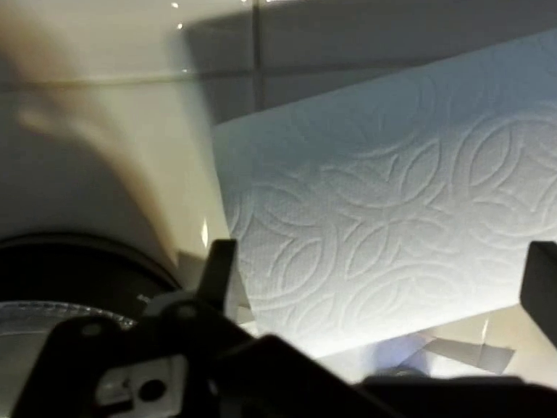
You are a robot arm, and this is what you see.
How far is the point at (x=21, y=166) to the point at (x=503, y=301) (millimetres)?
228 millimetres

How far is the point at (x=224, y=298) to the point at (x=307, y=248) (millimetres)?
80 millimetres

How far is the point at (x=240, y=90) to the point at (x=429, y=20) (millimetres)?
92 millimetres

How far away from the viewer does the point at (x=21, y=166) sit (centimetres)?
25.6 centimetres

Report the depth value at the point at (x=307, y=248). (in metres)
0.203 metres

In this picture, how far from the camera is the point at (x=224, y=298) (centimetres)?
12.7 centimetres

